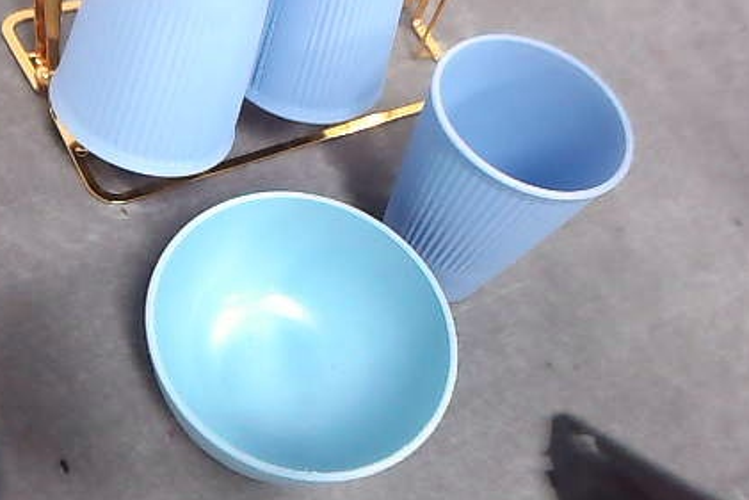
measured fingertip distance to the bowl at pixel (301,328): 23 cm
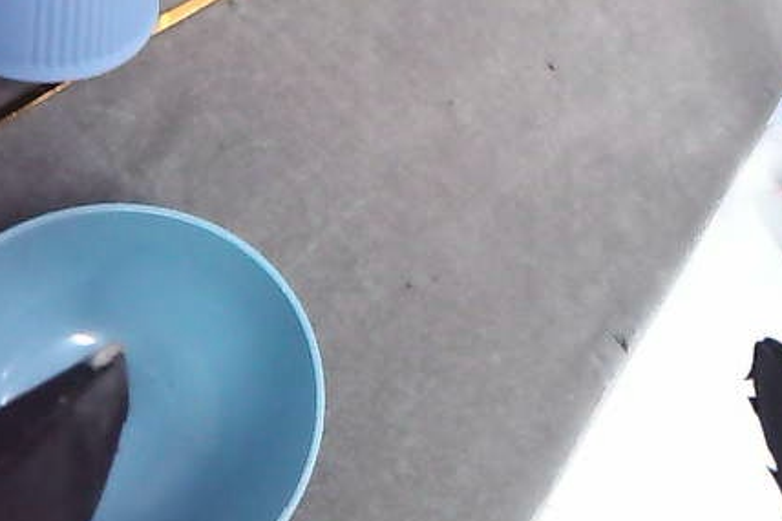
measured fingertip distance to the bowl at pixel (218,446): 19 cm
